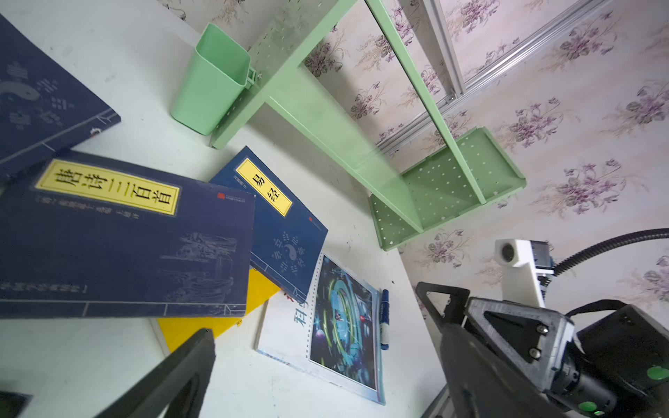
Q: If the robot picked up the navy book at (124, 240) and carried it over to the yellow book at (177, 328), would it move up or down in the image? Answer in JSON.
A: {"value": "down"}
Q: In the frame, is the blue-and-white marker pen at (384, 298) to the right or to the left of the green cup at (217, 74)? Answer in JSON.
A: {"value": "right"}
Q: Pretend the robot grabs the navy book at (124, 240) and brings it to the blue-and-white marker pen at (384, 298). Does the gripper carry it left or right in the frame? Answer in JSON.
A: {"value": "right"}
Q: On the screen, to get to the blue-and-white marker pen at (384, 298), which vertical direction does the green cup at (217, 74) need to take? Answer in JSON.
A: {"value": "down"}
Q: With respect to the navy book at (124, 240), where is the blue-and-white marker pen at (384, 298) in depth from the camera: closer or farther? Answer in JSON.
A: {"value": "farther"}
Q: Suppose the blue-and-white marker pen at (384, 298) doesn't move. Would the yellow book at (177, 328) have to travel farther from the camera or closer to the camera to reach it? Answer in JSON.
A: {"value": "farther"}
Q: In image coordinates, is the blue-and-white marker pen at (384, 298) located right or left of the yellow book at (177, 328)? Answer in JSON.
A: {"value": "right"}
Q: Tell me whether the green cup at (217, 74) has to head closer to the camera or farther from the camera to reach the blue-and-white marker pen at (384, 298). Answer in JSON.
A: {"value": "farther"}
